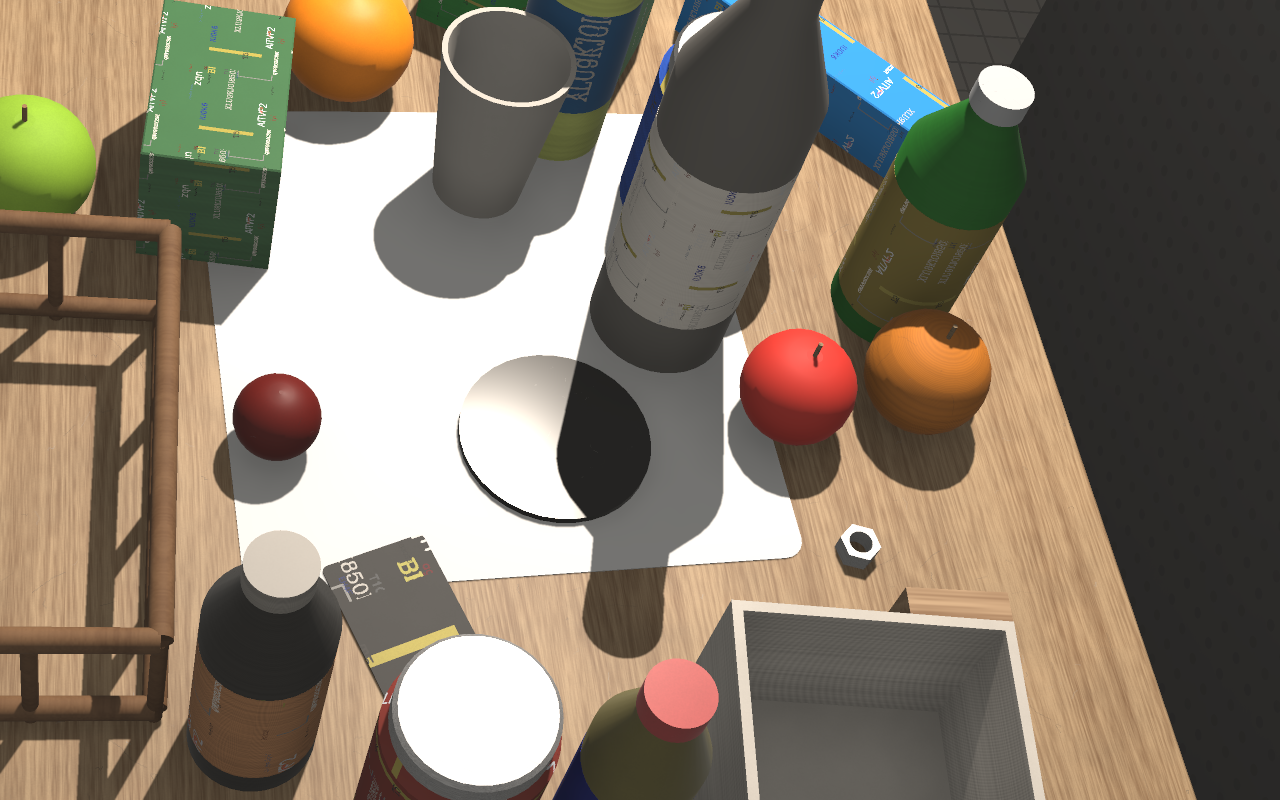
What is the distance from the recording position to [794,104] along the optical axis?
88.8cm

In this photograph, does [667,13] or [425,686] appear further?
[667,13]

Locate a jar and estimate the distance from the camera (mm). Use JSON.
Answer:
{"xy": [466, 726], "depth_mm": 760}

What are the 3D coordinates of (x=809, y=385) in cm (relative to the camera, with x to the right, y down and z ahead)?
(8.7, -0.7, 99.1)

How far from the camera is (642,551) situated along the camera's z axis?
0.973 m

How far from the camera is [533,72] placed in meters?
1.046

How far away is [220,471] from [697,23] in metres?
0.345

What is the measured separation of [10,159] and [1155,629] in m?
0.882

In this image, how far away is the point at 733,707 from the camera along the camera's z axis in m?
0.844

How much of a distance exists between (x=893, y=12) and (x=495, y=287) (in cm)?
37.4

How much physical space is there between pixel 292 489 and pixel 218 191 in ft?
0.508

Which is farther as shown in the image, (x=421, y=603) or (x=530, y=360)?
(x=530, y=360)

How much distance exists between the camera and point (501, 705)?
76.8 centimetres

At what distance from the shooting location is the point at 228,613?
76.3 cm

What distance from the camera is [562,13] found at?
1022mm

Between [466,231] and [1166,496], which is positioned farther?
[1166,496]

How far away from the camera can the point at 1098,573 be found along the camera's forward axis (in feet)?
3.397

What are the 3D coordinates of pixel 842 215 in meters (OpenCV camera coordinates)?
(0.120, -0.109, 1.141)
